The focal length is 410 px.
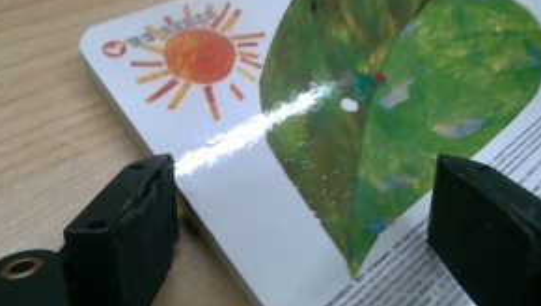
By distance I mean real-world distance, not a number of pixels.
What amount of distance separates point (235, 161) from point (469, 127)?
0.074m

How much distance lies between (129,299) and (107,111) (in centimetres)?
7.2

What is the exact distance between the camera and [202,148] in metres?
0.104

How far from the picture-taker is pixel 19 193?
0.343 feet

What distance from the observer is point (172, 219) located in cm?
8.7

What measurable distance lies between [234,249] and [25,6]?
112 mm

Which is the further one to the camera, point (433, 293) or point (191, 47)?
point (191, 47)

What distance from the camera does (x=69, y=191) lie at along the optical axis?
4.24 inches

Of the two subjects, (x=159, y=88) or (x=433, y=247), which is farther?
(x=159, y=88)

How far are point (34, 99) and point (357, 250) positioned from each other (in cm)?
10.2

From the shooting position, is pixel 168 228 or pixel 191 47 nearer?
pixel 168 228

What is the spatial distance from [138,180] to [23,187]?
4.9cm

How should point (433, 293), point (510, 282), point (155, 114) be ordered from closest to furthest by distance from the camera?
point (510, 282) → point (433, 293) → point (155, 114)

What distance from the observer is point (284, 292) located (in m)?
0.098

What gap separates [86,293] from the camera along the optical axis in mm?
63

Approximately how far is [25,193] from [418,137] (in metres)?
0.108

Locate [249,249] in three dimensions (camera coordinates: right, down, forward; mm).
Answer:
(-5, 24, 102)

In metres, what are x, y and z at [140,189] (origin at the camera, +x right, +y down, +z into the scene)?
(-0.024, 0.007, 0.074)

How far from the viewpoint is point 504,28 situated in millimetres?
159

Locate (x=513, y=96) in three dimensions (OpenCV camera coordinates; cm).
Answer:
(8.5, -2.0, 14.2)

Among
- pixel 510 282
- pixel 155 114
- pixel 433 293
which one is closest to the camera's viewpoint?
pixel 510 282

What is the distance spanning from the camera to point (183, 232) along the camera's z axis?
10.8cm

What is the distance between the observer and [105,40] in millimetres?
128
